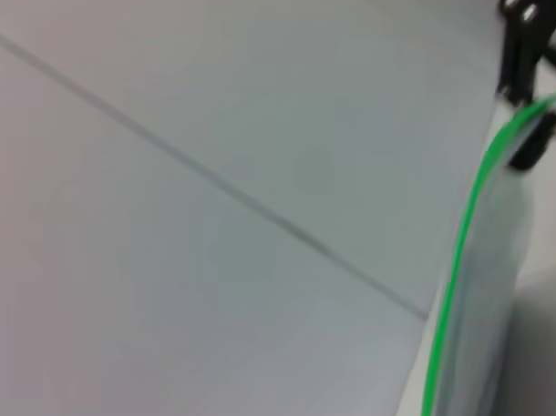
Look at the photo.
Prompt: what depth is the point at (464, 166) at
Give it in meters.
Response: around 0.621 m

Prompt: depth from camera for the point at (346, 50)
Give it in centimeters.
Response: around 62.2 cm

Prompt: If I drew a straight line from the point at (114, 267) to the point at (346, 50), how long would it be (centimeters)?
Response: around 35.9 cm

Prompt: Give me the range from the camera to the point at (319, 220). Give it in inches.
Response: around 20.4 in

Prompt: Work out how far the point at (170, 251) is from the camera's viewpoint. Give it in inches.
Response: around 17.5 in

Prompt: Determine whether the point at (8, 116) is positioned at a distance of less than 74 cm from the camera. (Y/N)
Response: Y

